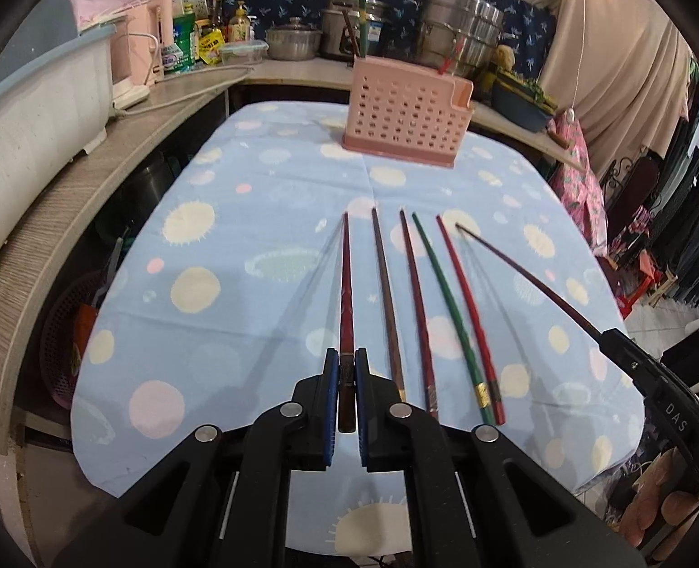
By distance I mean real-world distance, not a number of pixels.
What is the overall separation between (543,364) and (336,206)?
11.05 inches

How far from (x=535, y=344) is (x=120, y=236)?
2.303 ft

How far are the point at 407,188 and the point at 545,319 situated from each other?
0.235 meters

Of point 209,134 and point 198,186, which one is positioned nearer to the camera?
point 198,186

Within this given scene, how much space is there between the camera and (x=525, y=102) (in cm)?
57.7

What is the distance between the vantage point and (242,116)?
1.421 ft

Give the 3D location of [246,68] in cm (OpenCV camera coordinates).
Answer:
(-24.1, -50.5, 47.4)

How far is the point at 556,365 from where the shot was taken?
223 millimetres

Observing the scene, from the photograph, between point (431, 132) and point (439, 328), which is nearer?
point (439, 328)

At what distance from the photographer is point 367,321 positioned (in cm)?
22.7

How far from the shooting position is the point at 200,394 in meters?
0.169

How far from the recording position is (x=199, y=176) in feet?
1.012

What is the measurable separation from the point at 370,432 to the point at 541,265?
0.350 m

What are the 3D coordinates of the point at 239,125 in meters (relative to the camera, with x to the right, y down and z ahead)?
(-0.191, -0.277, 0.403)

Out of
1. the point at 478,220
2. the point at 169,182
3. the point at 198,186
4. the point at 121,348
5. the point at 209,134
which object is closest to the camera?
the point at 121,348

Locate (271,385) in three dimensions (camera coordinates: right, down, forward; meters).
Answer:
(-0.056, 0.072, 0.184)

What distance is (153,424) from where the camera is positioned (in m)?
0.146

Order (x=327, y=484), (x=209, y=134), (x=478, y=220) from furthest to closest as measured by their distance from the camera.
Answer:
(x=209, y=134)
(x=478, y=220)
(x=327, y=484)

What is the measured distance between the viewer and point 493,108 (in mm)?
711

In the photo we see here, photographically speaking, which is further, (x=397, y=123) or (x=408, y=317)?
(x=397, y=123)

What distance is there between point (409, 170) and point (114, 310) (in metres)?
0.403

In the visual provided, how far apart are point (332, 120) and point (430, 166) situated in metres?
0.204

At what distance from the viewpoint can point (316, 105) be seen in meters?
0.496
